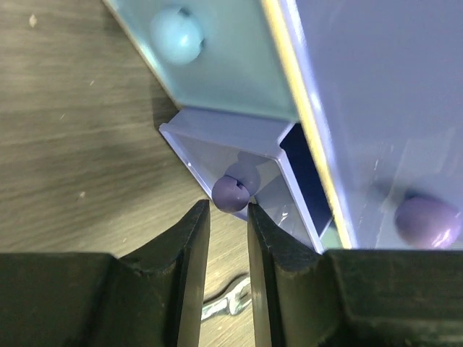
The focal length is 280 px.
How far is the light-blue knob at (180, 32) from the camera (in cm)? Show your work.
Real size ≈ 1.7 cm
Edges: (157, 50), (196, 21)
Apparent size = sqrt((196 - 157)^2 + (50 - 21)^2) = 49 px
Distance from the camera = focal length * real size / apparent size = 280 * 1.7 / 49 = 9.7 cm
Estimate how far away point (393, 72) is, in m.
0.070
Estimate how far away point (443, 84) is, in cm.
6.6
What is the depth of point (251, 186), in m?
0.131
